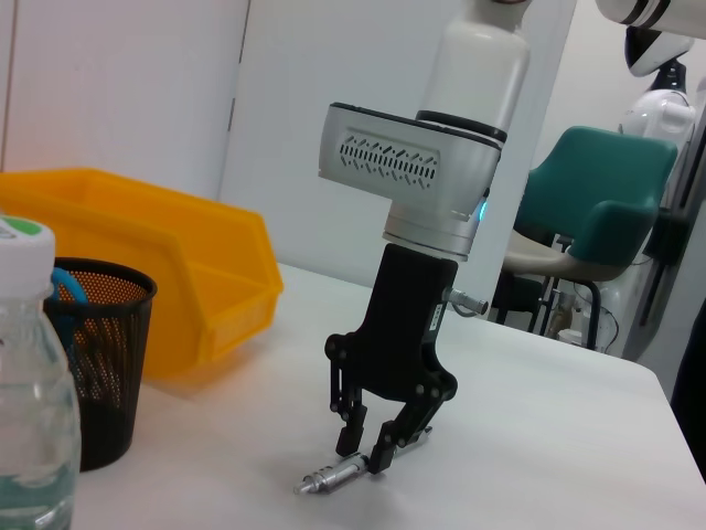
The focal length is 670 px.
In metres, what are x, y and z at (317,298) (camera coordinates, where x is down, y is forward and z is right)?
(0.037, 0.802, -0.033)

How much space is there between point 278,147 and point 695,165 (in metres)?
1.474

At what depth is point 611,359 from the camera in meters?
0.811

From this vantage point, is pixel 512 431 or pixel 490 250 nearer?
pixel 512 431

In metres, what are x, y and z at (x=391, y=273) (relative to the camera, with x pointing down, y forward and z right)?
(0.003, 0.396, 0.027)

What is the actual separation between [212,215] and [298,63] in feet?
1.198

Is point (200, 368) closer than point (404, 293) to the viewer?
No

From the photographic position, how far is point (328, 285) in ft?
2.846

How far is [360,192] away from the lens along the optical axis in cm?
89.9

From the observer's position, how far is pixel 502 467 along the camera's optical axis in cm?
49.7

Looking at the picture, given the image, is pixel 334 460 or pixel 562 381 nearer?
pixel 334 460

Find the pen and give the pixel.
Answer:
(325, 478)

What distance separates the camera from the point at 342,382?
433 mm

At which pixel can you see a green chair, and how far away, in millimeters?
(601, 221), 1343 millimeters

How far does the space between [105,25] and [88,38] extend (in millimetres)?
26

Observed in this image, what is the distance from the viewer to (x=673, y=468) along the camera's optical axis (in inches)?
21.96

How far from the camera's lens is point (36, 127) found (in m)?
0.579

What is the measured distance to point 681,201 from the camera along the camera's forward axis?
1949 millimetres

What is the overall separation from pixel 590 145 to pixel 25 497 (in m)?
1.719
